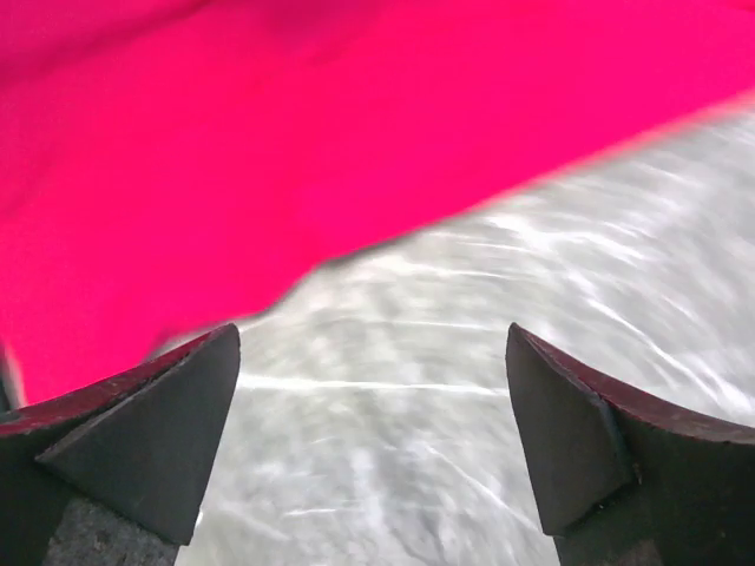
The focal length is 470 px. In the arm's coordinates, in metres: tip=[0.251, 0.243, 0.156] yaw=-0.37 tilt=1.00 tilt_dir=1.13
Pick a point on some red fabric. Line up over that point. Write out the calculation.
Red fabric: at (201, 150)
Going straight down, the gripper lands at: (354, 337)
Error right in the image ≈ -0.094 m
Error up in the image ≈ 0.112 m
Image right, in the arm's axes = (cos(yaw), sin(yaw)) = (cos(-0.37), sin(-0.37)) = (0.932, -0.362)
Image up, in the arm's axes = (-sin(yaw), cos(yaw)) = (0.362, 0.932)
Move = error right * image right + error up * image up = -0.094 * (0.932, -0.362) + 0.112 * (0.362, 0.932) = (-0.047, 0.138) m
Target = tip + move = (0.251, 0.243) + (-0.047, 0.138) = (0.204, 0.381) m
Length of the move = sqrt((-0.047)^2 + 0.138^2) = 0.146 m
Lined up before the move (within 0.02 m)? 0.146 >= 0.02, so no
